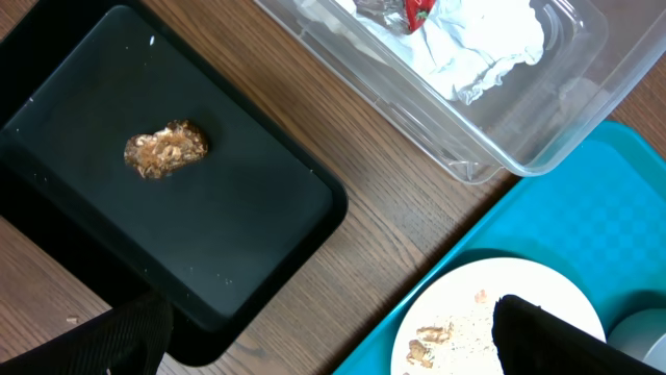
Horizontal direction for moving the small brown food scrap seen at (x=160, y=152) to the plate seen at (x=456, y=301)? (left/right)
right
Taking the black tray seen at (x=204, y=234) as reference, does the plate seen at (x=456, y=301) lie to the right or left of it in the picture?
right
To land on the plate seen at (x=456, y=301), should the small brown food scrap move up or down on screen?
down
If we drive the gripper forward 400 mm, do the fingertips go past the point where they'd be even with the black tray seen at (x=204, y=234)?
yes
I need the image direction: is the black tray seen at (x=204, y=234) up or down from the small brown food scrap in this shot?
down
